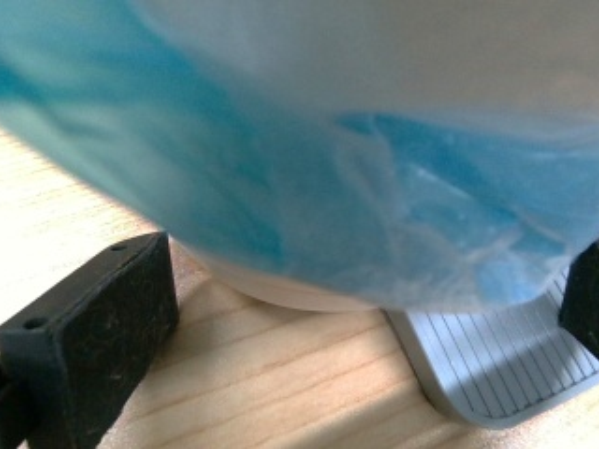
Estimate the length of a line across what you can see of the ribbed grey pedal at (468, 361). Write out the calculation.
Real size ≈ 3.4 cm
Endpoints: (419, 381), (556, 326)
Size in the image = √((556 − 419)² + (381 − 326)²) = 148 px
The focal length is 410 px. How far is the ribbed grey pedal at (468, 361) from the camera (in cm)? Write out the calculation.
Distance from the camera = focal length × real size / size in the image = 410 × 3.4 / 148 = 9.4 cm
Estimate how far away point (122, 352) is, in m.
0.066
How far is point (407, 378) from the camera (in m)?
0.097
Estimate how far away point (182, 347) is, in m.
0.095
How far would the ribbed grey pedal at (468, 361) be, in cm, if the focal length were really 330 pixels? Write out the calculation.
Distance from the camera = focal length × real size / size in the image = 330 × 3.4 / 148 = 7.6 cm
